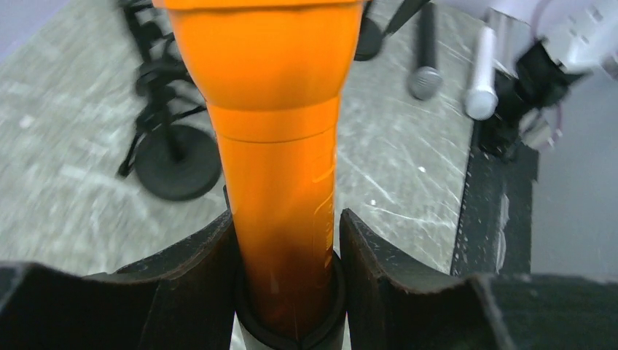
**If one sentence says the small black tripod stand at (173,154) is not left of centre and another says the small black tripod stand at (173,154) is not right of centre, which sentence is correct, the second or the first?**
The second

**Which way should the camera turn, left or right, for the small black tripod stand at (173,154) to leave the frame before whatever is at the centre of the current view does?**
Right

